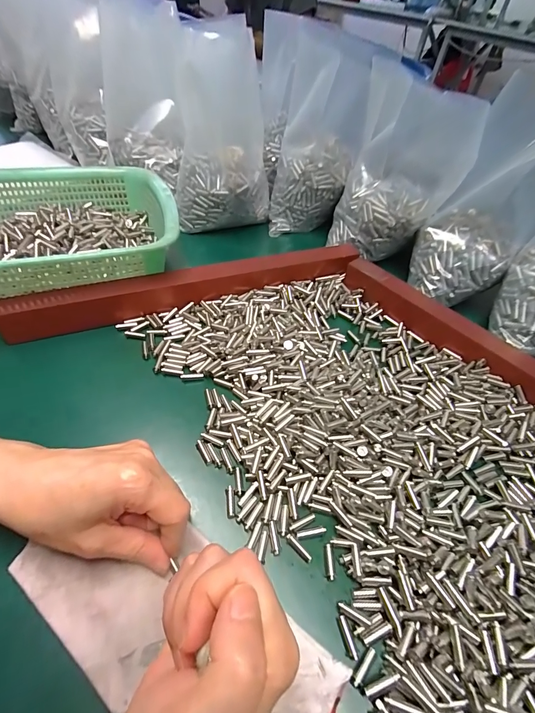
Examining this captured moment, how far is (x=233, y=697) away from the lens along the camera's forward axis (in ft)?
0.343

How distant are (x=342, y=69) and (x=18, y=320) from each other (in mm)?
428

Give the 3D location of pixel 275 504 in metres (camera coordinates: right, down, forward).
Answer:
(0.006, 0.109, 0.246)

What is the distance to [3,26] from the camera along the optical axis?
0.599m

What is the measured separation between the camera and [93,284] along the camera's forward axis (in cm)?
34.1

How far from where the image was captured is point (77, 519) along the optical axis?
0.599 feet

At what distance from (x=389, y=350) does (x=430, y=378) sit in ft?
0.164

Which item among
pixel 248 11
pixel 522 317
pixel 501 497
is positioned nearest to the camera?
pixel 501 497

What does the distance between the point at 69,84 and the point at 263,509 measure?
0.732m

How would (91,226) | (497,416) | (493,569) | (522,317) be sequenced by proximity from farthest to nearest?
1. (91,226)
2. (522,317)
3. (497,416)
4. (493,569)

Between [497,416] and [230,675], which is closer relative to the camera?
[230,675]

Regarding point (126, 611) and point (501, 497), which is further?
point (501, 497)

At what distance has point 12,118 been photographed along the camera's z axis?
0.699 meters

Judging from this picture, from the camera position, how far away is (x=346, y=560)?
226 mm

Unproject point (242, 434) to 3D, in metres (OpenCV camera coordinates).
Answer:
(-0.021, 0.066, 0.283)

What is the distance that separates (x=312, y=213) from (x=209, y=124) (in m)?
0.239

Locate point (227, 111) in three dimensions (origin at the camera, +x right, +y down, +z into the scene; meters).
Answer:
(-0.062, -0.376, 0.512)

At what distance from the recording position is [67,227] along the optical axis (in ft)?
1.205

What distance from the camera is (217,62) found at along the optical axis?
1.397 ft

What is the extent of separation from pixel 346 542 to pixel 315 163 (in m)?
0.455

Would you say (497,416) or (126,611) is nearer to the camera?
(126,611)

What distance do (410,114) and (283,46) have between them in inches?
9.65

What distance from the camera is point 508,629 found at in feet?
0.649
